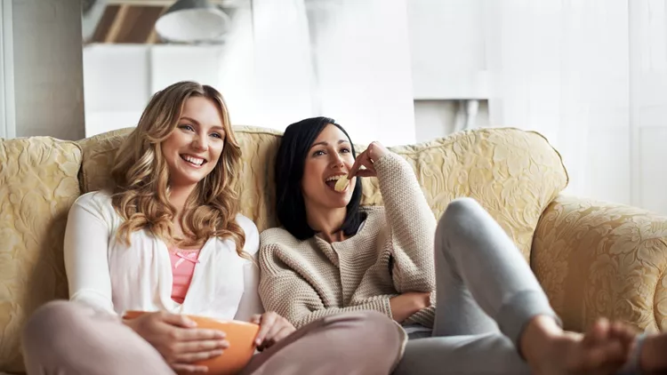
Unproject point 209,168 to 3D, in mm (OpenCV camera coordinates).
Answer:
(-309, -48, 1627)

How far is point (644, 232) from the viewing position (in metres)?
1.39

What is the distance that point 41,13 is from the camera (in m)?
2.02

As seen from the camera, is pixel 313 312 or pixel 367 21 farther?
pixel 367 21

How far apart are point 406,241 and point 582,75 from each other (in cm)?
123

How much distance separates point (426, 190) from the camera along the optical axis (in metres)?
1.79

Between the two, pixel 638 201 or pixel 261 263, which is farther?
pixel 638 201

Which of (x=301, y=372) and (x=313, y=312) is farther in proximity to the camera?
(x=313, y=312)

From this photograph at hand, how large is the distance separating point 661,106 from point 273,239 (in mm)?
1431

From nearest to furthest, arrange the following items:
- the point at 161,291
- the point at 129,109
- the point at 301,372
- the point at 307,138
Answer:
the point at 301,372 < the point at 161,291 < the point at 307,138 < the point at 129,109

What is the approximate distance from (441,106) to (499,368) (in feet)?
4.86

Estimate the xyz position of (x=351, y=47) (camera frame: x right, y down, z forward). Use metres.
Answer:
(0.06, -0.48, 2.25)

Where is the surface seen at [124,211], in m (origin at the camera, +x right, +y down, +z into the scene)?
(-0.48, 0.05, 1.51)

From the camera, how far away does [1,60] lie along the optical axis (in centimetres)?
197

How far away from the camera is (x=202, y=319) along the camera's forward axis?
113 centimetres

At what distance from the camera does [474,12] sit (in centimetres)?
240

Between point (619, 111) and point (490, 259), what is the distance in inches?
60.9

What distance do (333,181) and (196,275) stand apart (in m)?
0.44

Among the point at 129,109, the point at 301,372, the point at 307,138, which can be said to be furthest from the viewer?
the point at 129,109

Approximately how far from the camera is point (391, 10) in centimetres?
230

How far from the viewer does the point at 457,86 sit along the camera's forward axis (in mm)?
2365

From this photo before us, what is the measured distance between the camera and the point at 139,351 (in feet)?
3.32

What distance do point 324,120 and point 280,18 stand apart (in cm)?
57
